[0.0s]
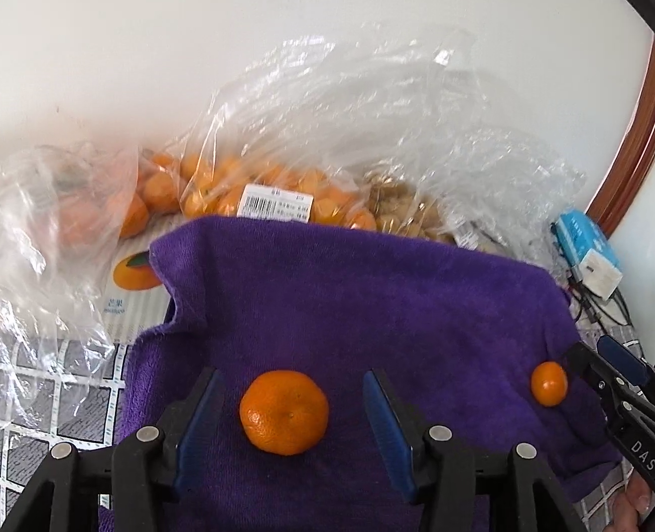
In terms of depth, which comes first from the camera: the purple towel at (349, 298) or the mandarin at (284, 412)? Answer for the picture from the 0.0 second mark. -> Of the purple towel at (349, 298) and the mandarin at (284, 412), the camera is closer to the mandarin.
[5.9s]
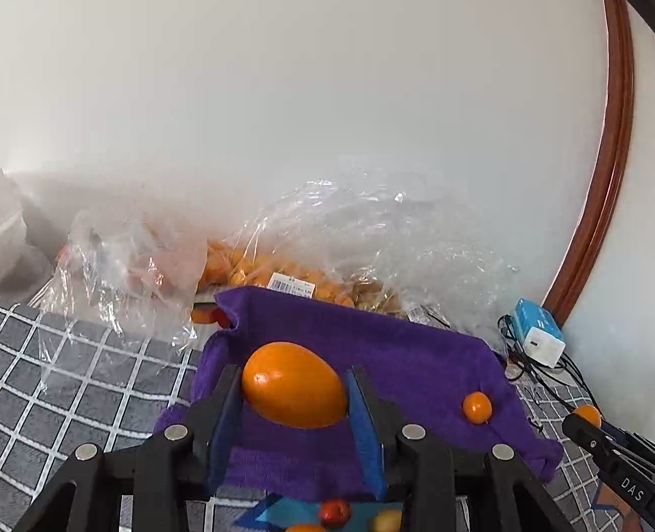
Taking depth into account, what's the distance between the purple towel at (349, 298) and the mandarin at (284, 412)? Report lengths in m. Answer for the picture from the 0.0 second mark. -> The segment joining the purple towel at (349, 298) and the mandarin at (284, 412) has a length of 0.108 meters.
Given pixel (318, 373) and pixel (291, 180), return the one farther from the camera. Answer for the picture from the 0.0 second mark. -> Measured from the camera, the farther of pixel (318, 373) and pixel (291, 180) is pixel (291, 180).
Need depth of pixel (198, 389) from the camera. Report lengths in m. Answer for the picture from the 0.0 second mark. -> The camera's distance to pixel (198, 389) comes out to 0.088 meters.
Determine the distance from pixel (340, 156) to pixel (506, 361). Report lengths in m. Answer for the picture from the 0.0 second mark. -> A straight line from pixel (340, 156) to pixel (506, 361) would be 0.226 meters long.
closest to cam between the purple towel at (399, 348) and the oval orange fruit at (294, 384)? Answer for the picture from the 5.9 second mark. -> Of the purple towel at (399, 348) and the oval orange fruit at (294, 384), the shallower in depth is the oval orange fruit.
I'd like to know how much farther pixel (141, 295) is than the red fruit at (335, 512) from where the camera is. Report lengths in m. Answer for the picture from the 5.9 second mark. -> Behind the red fruit at (335, 512), at a greater camera distance, sits pixel (141, 295), by 0.107 meters.
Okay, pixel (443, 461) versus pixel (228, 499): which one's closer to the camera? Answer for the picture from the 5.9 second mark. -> Of pixel (443, 461) and pixel (228, 499), the camera is closer to pixel (443, 461).
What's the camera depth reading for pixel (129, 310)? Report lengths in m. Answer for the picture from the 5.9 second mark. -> The camera is separated from pixel (129, 310) by 0.253 meters.
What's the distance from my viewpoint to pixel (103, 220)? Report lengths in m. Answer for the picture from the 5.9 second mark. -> In camera coordinates, pixel (103, 220) has a depth of 0.285 meters.
